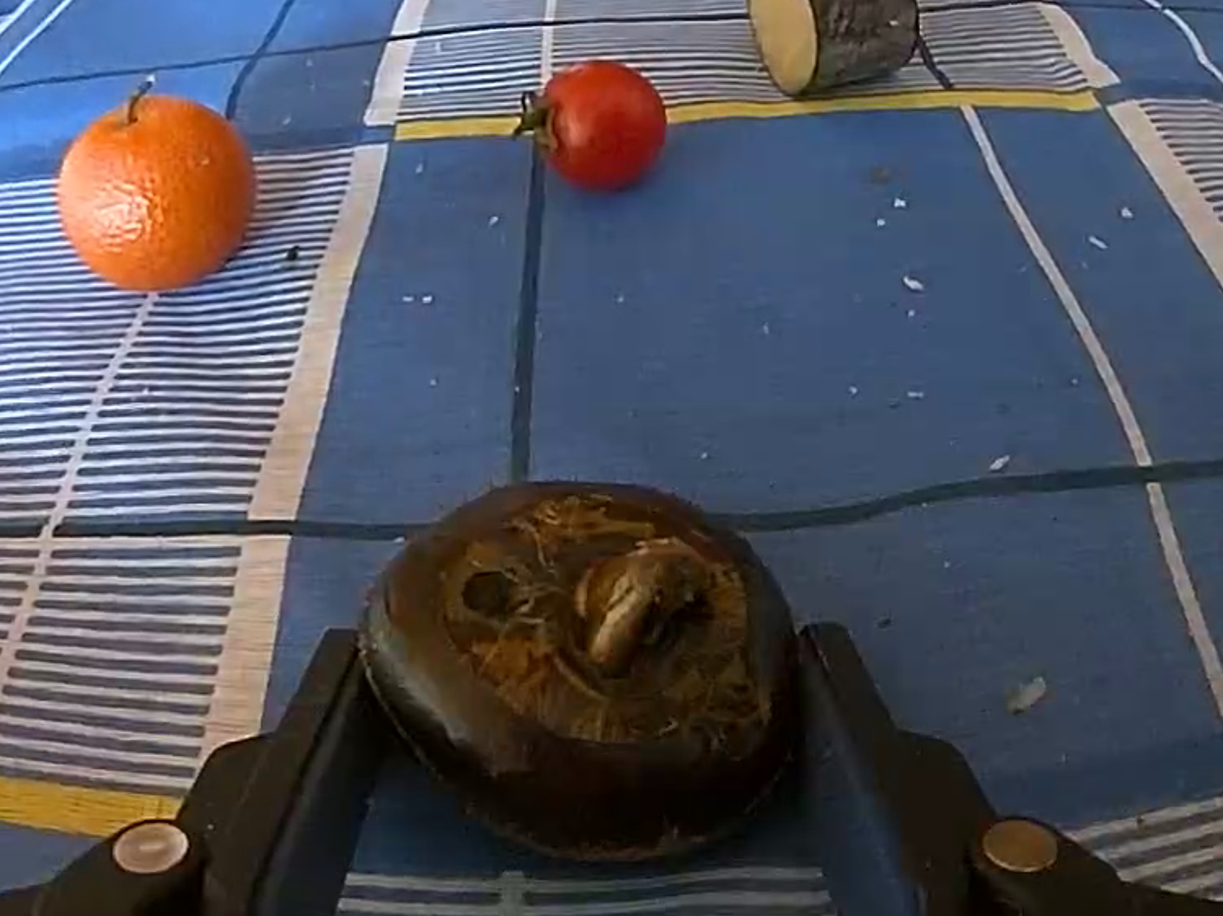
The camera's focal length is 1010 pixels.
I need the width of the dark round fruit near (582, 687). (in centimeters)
4.6 cm.

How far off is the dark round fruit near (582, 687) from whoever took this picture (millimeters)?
97 mm.

